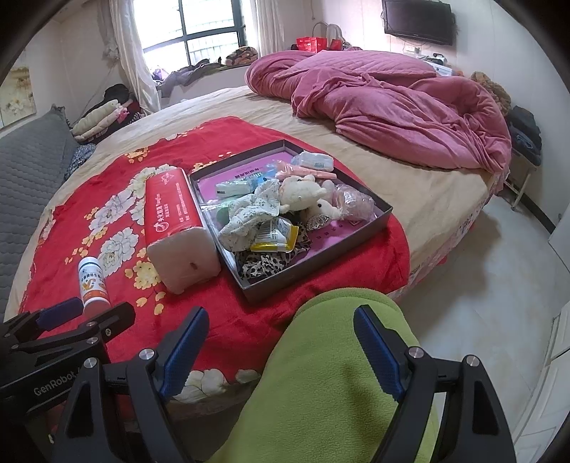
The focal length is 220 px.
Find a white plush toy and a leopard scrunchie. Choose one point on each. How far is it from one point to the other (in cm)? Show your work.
White plush toy: pixel (303, 192), depth ≈ 24.2 cm
Leopard scrunchie: pixel (263, 265), depth ≈ 23.8 cm
Offset across the image ≈ 9.4 cm
Depth offset = 24.2 - 23.8 = 0.4 cm
Straight-line distance = √(offset across the image² + depth offset²) = √(9.4² + 0.4²) = 9.4 cm
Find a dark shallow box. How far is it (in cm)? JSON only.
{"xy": [249, 289], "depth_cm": 21.7}
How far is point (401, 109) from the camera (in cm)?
40.5
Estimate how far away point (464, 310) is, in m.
0.62
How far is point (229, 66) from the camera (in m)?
2.13
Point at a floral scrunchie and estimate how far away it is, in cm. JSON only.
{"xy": [249, 217], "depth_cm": 22.9}
